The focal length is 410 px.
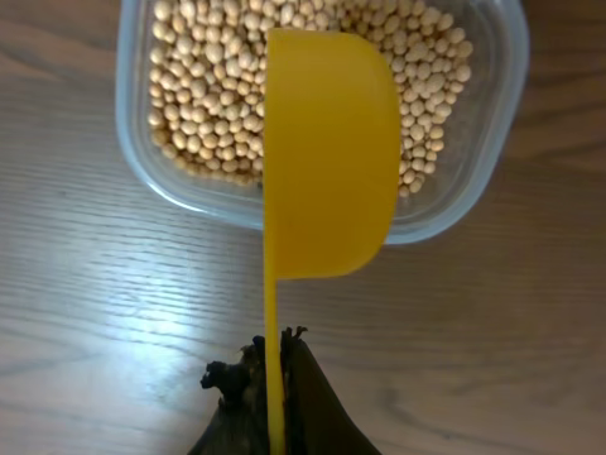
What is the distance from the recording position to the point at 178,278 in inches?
10.41

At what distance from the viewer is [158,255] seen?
0.257m

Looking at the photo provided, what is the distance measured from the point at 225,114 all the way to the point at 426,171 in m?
0.101

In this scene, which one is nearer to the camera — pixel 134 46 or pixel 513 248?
pixel 134 46

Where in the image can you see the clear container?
(133,151)

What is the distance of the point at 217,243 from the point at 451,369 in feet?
0.645

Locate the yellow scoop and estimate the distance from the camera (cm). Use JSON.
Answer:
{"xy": [330, 151], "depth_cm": 9.5}

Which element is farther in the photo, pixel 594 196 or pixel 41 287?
pixel 594 196

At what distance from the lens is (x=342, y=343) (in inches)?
11.62

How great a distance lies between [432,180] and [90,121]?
18.9 cm

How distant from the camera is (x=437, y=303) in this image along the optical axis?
0.958 ft

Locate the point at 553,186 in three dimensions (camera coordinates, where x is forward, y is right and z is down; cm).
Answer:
(27.1, 15.6, -2.6)

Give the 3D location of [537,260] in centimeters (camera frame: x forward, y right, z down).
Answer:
(28.9, 15.5, 2.2)

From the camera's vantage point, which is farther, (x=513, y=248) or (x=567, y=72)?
(x=513, y=248)

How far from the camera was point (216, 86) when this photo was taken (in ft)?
0.578

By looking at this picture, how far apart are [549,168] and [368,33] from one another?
0.155 metres

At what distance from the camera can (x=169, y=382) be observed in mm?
292

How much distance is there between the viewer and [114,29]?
0.685ft

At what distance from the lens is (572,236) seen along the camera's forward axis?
0.286 metres
